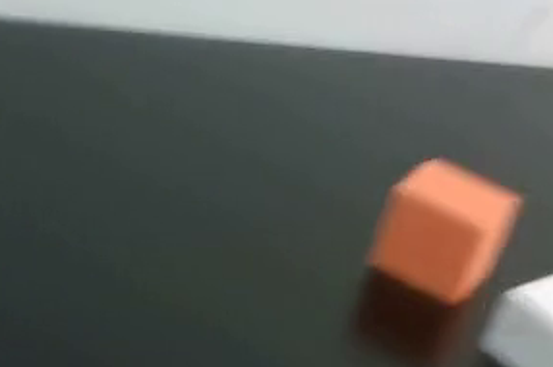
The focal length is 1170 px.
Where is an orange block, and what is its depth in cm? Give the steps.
Position in the image: (445, 226)
Endpoints: (416, 286), (469, 172)
Size in the image = √((469 − 416)² + (286 − 172)²) = 126 px
Actual size ≈ 5.0 cm
Depth = focal length × actual size / size in the image = 1170 × 5.0 / 126 = 46.4 cm
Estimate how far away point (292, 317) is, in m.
0.416
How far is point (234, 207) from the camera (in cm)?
47.9
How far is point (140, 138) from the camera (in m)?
0.514
